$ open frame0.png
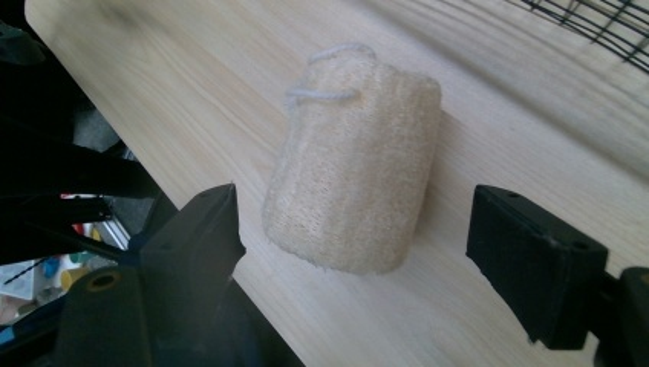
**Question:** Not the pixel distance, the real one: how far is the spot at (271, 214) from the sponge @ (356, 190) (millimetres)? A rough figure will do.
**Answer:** about 35 mm

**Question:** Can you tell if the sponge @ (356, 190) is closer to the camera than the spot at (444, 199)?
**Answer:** yes

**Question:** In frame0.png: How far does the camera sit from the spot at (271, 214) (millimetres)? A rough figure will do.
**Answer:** about 130 mm

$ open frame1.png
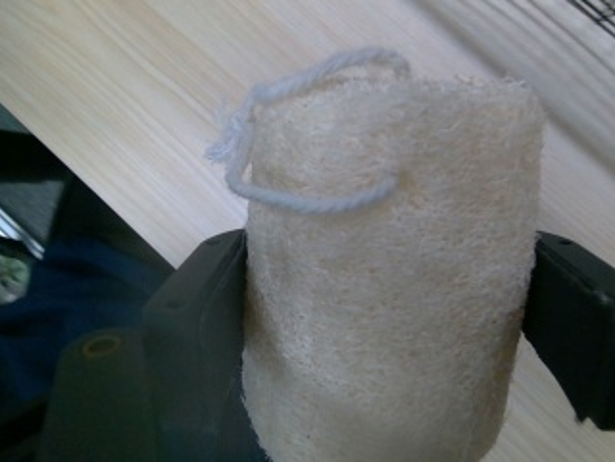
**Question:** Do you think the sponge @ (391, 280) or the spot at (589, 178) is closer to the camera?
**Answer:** the sponge @ (391, 280)

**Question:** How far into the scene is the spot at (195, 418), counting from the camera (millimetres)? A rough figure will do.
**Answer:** about 72 mm

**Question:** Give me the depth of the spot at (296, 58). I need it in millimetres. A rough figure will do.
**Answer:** about 190 mm

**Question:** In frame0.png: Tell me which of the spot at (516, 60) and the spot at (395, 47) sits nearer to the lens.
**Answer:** the spot at (516, 60)

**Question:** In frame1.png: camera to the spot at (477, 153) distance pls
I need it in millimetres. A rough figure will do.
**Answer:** about 66 mm

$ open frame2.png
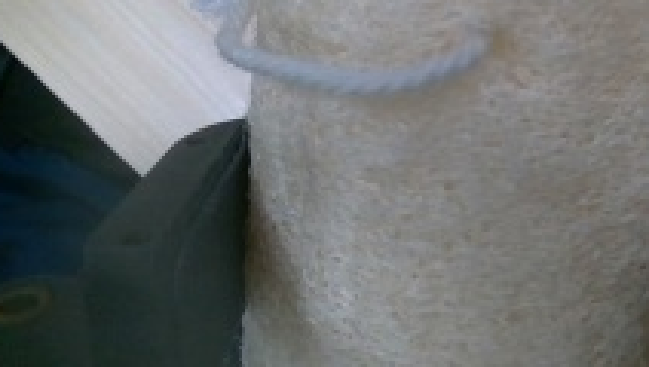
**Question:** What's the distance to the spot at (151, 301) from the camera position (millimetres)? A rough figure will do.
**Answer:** about 70 mm

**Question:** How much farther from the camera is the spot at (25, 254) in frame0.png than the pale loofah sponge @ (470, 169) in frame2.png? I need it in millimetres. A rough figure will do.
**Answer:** 1069 mm

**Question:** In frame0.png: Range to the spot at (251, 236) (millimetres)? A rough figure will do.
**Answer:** about 217 mm

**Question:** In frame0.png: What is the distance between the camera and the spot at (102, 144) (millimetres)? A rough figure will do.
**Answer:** about 1376 mm

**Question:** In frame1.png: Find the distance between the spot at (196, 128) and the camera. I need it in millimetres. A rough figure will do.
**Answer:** about 219 mm

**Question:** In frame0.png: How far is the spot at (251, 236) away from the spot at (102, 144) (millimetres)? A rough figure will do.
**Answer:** about 1463 mm

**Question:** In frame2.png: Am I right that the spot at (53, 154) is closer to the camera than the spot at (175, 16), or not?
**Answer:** no

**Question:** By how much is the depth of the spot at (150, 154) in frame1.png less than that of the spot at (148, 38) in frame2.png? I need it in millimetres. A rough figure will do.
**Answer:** 64 mm

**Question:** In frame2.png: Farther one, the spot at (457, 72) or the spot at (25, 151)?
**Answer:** the spot at (25, 151)

